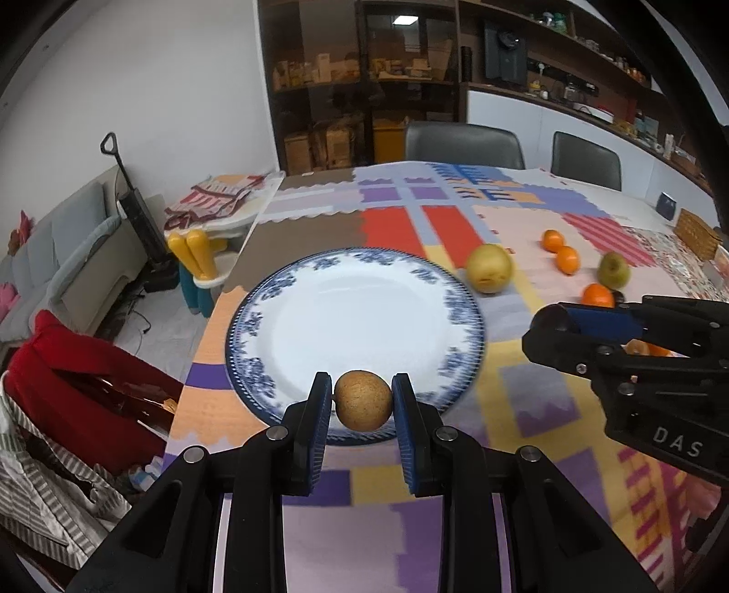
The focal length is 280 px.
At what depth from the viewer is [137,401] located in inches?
9.38

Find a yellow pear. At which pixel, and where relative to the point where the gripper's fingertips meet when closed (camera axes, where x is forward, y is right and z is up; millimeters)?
[489, 268], offset (104, 116, 73)

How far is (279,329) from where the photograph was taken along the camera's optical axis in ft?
0.781

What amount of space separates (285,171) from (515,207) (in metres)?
1.079

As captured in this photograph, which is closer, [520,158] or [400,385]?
[400,385]

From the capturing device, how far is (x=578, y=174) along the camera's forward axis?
0.695 meters

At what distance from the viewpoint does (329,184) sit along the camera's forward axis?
0.516 m

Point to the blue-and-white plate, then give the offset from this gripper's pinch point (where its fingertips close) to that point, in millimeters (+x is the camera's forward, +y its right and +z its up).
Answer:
[292,292], offset (139, -68, 52)

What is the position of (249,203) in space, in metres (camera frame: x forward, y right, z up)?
(1.096, -0.490, 0.469)

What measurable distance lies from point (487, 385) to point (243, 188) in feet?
4.432

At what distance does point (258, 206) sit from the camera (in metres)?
1.060

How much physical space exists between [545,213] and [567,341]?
42.8 cm

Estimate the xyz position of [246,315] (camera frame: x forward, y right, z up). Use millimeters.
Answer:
(241, -105, -5)

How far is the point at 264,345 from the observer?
8.73 inches

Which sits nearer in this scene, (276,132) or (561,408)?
(561,408)

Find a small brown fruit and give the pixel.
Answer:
[362,406]

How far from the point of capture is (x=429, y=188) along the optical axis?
0.471m

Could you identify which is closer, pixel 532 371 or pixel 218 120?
pixel 532 371

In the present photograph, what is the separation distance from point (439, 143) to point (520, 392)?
2.141ft

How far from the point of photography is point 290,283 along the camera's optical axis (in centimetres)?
27.7

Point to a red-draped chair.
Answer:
(69,374)
